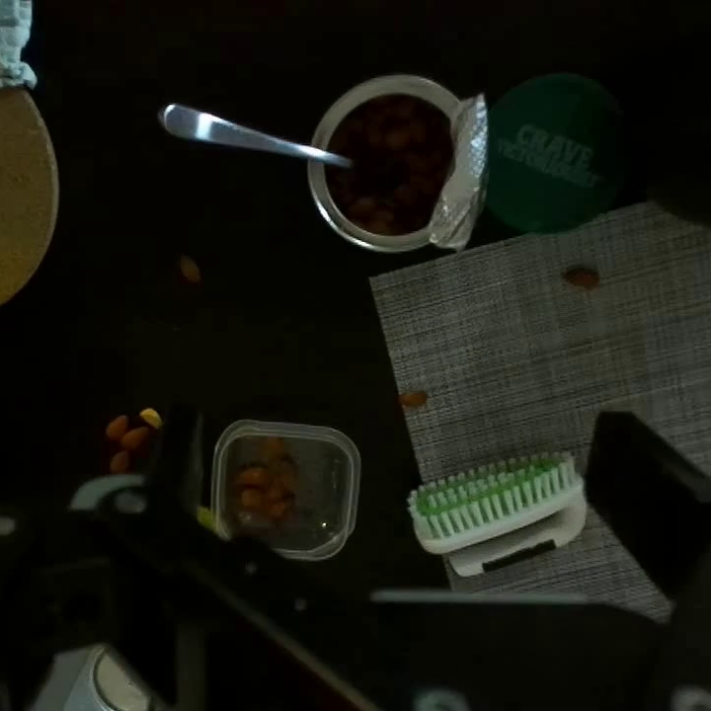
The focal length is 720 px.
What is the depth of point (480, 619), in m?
0.092
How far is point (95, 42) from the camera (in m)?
0.419
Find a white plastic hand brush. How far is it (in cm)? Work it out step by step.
Position in the image: (500, 512)
Edges: (486, 465), (514, 560)
Apparent size = √((514 - 486)² + (560 - 465)²) = 99 px
Physical size ≈ 6.3 cm
Distance from the camera = focal length · physical size / apparent size = 720 · 6.3 / 99 = 45.8 cm
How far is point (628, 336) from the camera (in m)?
0.433
